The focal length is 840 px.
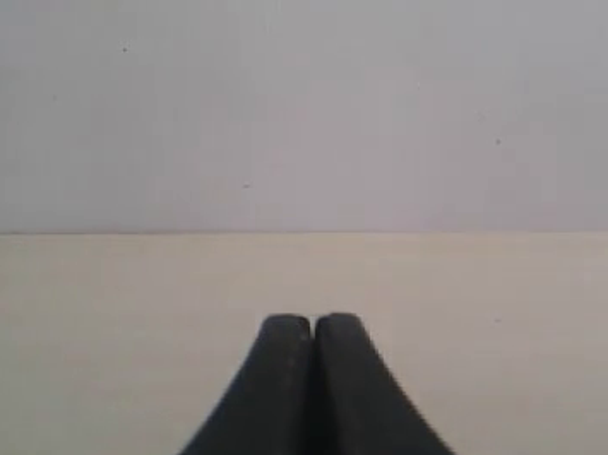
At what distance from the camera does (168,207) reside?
71.3 cm

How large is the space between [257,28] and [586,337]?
32.2 cm

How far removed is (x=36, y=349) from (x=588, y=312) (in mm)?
376

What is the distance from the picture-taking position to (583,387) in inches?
20.41

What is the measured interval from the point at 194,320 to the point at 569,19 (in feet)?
1.16

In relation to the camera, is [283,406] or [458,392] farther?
[458,392]

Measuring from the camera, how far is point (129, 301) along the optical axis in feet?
2.06

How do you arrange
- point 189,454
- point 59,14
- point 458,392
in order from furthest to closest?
point 59,14
point 458,392
point 189,454

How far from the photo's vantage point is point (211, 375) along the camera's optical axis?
0.54 metres

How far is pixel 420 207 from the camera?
70.6cm

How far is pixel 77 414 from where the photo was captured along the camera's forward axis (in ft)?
1.69

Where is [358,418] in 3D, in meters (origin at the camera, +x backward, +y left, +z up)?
(-0.090, -0.006, -0.020)

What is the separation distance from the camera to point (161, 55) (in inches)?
25.52

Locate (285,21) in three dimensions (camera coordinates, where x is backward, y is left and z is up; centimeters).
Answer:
(-63.1, 1.4, 15.7)

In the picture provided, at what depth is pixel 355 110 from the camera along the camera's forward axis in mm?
665

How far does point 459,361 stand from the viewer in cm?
54.4

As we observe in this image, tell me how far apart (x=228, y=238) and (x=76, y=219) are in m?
0.13

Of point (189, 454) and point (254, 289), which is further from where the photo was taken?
point (254, 289)

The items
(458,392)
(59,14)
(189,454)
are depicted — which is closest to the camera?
(189,454)

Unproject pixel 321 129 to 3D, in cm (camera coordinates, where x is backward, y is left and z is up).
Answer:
(-67.4, -1.4, 7.9)

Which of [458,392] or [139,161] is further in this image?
[139,161]

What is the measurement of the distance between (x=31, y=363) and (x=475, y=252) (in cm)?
34.3

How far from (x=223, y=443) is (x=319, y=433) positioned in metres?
0.02
